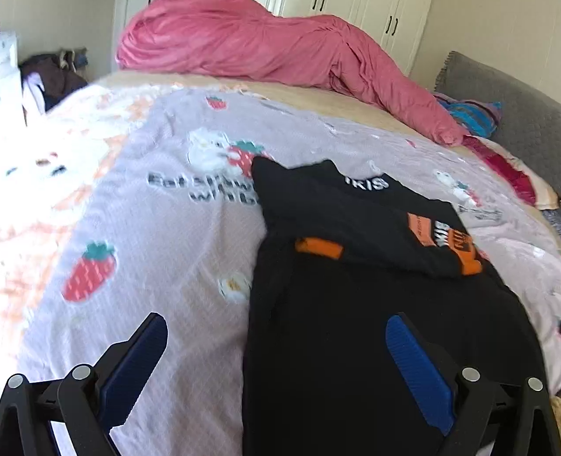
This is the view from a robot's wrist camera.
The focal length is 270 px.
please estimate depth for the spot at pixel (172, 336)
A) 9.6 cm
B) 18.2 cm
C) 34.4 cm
B
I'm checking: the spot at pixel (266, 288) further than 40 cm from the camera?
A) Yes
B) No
B
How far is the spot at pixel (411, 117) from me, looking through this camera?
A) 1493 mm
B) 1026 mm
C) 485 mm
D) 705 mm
B
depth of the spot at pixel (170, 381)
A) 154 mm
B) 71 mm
A
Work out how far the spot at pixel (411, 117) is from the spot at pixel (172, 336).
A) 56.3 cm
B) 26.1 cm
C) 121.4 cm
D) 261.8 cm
C
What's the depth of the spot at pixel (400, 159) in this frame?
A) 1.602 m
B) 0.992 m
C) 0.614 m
C
